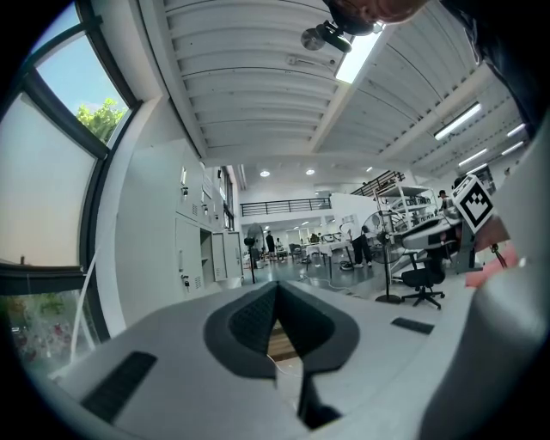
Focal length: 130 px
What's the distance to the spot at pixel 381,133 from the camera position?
About 180 centimetres
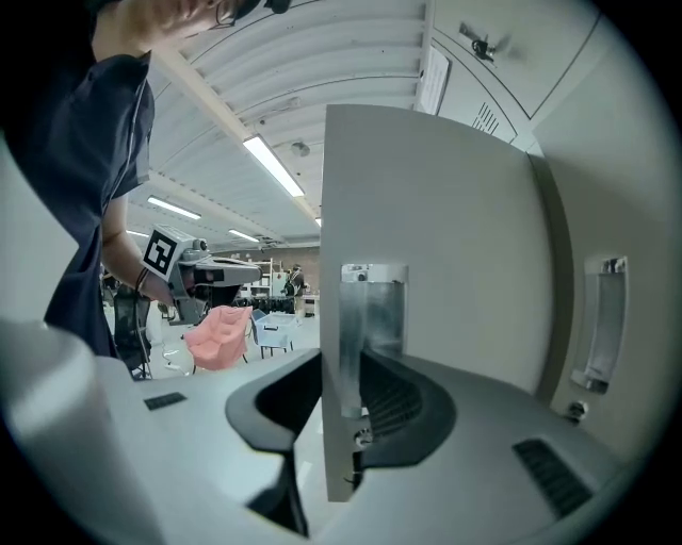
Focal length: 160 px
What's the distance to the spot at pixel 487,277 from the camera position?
About 10 centimetres
